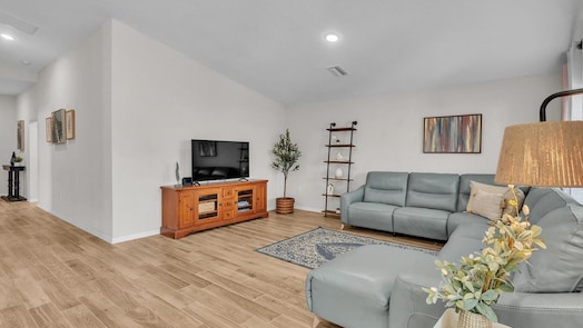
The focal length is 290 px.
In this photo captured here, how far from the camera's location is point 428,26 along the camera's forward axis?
9.64ft

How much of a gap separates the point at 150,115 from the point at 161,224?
60.4 inches

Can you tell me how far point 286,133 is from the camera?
624 centimetres

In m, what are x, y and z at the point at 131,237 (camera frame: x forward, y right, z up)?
(3.95, -2.05, -0.95)

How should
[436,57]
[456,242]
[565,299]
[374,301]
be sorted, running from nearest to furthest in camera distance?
1. [565,299]
2. [374,301]
3. [456,242]
4. [436,57]

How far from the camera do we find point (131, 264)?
313cm

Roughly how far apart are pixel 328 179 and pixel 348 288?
3.87 meters

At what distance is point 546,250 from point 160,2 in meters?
3.94

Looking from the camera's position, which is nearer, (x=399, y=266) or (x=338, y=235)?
(x=399, y=266)

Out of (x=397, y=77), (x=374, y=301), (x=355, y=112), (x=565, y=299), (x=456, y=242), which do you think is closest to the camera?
(x=565, y=299)

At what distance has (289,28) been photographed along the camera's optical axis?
340 cm

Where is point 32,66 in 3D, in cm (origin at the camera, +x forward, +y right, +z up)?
(576, -488, 187)

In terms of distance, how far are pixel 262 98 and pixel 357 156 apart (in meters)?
2.19

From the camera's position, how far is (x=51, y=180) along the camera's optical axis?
18.1 feet

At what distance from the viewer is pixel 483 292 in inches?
38.3

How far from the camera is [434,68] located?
3.83m

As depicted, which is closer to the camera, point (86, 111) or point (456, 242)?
point (456, 242)

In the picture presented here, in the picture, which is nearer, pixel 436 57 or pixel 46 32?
pixel 436 57

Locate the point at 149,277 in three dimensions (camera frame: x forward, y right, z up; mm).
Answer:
(2801, -1288, -1036)

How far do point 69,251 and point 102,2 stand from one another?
286 cm

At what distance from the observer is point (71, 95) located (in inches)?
188

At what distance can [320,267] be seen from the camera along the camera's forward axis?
1966mm

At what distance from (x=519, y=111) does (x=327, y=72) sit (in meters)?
2.74
